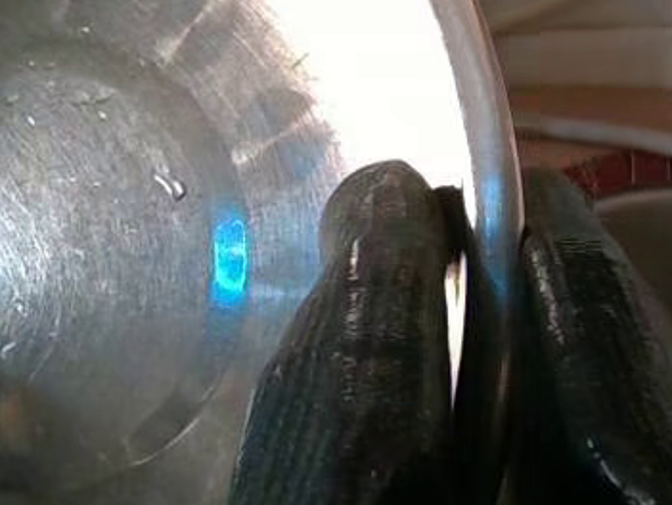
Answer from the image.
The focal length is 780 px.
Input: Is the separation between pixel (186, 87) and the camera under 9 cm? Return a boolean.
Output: False
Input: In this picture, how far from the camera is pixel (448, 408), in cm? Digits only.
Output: 6.3
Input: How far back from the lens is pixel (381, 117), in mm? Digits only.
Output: 108
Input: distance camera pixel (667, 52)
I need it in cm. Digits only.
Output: 38.9
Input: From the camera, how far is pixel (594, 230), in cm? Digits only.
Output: 7.5
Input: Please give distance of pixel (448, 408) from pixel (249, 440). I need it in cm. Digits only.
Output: 1.6
